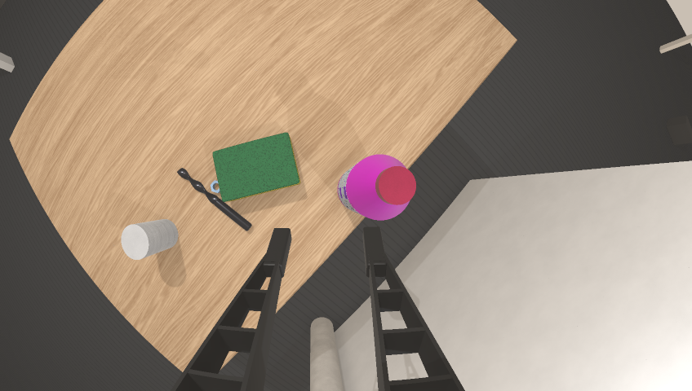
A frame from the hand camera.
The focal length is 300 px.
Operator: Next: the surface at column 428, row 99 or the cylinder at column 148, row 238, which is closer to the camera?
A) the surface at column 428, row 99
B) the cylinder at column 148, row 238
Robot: B)
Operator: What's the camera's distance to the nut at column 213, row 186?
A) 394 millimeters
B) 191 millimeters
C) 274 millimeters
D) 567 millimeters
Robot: A)
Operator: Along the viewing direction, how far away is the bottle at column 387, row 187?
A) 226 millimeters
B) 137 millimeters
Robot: A)
